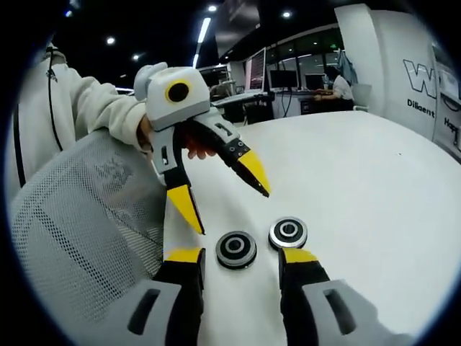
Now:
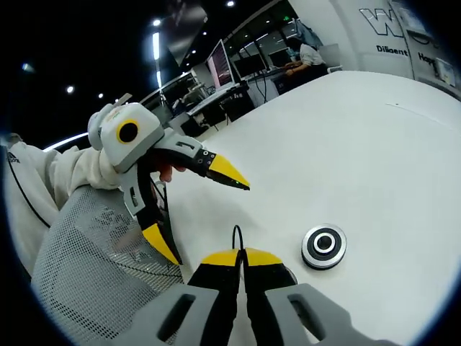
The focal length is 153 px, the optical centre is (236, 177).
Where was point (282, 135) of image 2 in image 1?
[287, 148]
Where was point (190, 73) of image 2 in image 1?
[226, 66]
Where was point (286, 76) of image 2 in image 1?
[313, 100]
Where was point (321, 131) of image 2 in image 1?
[321, 154]
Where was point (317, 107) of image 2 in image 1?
[327, 134]
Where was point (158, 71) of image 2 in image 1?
[197, 54]
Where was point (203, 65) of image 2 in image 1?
[240, 64]
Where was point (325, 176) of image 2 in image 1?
[309, 187]
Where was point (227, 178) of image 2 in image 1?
moved
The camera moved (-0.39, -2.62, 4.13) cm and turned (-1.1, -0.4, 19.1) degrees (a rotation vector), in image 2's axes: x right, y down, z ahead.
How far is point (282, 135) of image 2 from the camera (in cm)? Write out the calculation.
Match in image 1: (287, 148)
Lens distortion: small
Corrected for the turn = (287, 148) rotated by (1.1, 0.4, -19.1) degrees = (276, 130)
Shift in x = 276 − 282 = -6 px, too small to triangulate
Estimated depth ≈ 30.9 cm
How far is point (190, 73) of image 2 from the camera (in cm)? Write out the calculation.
Match in image 1: (226, 66)
Lens distortion: too large to triangulate
Estimated depth ≈ 323.2 cm
